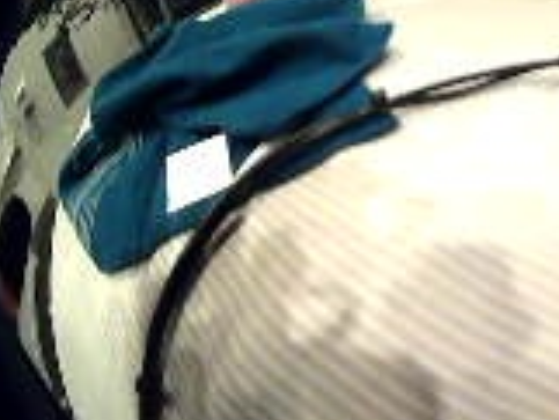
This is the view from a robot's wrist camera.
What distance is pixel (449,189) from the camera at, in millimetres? Approx. 106 mm
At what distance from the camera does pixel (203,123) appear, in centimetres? Approx. 19.7 cm
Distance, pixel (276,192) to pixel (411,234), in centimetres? Approx. 7.3 cm
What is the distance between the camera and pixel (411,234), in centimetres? Approx. 10.4 cm
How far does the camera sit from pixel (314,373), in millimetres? Approx. 94 mm
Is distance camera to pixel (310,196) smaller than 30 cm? Yes
